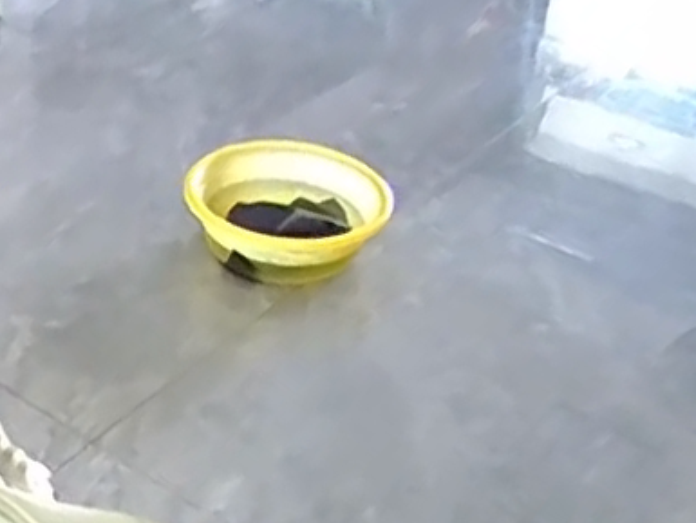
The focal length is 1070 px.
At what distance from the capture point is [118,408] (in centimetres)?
121.9

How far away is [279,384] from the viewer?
51.01 inches

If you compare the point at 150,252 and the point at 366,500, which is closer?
the point at 366,500

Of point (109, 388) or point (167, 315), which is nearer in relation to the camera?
point (109, 388)

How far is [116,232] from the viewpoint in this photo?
1.608m

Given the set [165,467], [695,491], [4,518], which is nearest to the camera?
[4,518]

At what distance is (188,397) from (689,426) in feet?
2.032

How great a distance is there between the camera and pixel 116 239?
5.267 ft

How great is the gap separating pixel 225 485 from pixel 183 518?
0.058 m

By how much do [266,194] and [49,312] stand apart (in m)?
0.388

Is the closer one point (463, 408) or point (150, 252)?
point (463, 408)

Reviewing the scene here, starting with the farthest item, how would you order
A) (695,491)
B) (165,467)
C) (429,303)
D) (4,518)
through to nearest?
(429,303) → (695,491) → (165,467) → (4,518)

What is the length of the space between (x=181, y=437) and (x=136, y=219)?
1.663 ft

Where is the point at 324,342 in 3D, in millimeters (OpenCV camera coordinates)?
(-30, 104, 1373)

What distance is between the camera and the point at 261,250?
1428mm

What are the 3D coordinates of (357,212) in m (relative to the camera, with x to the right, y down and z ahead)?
(0.012, -0.071, 1.573)

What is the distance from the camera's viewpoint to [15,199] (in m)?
1.593

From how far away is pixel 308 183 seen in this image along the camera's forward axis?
1.572 m

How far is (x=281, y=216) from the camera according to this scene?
5.086 feet

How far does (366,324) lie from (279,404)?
0.206 meters

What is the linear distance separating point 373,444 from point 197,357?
26.8 centimetres

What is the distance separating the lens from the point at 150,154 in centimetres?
167.8

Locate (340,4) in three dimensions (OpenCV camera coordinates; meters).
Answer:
(-0.020, -0.595, 2.532)
